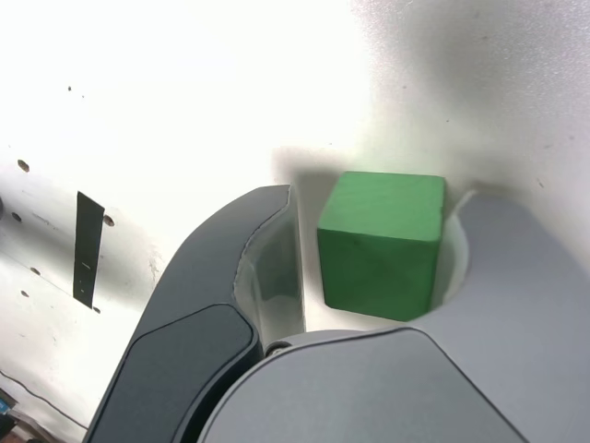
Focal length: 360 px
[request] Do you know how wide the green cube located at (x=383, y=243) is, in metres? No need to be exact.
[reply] Somewhere near 0.04 m.
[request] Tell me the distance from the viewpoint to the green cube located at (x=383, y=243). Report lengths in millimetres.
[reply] Roughly 111 mm.
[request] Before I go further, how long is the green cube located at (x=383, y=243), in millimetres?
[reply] About 54 mm, I think.
